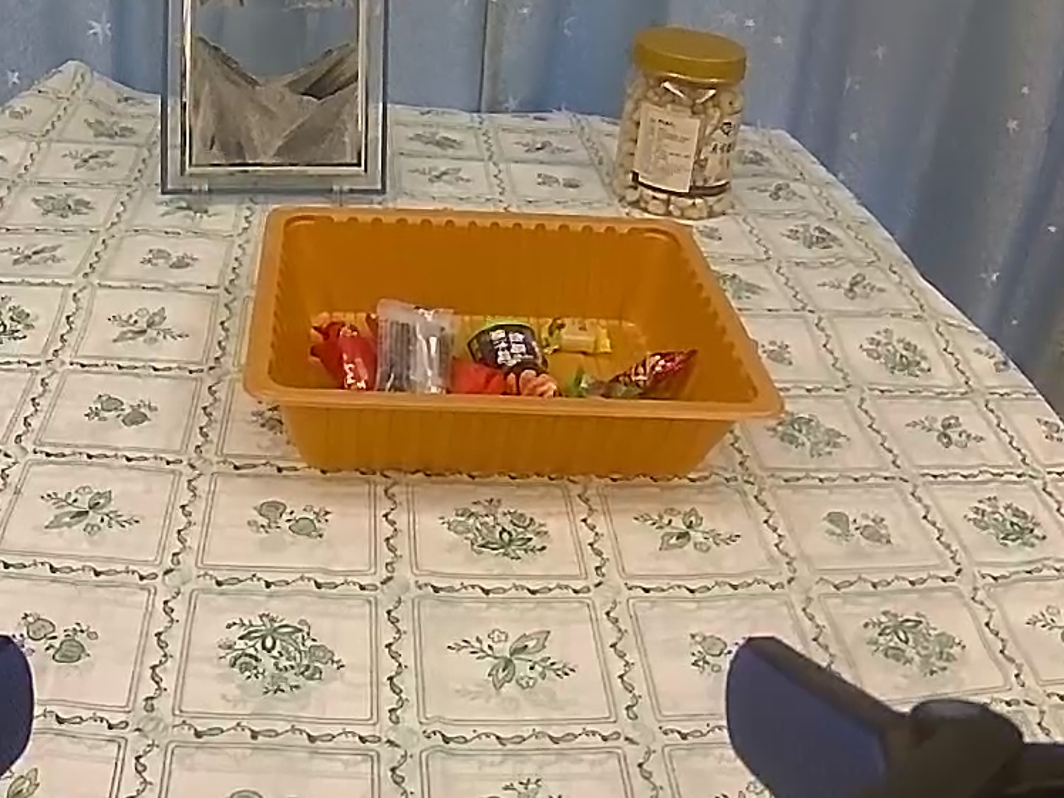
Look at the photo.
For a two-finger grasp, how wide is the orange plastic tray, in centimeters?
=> Around 27.4 centimeters
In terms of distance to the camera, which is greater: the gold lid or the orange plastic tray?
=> The gold lid
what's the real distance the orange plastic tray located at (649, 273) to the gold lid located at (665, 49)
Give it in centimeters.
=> Around 23.2 centimeters
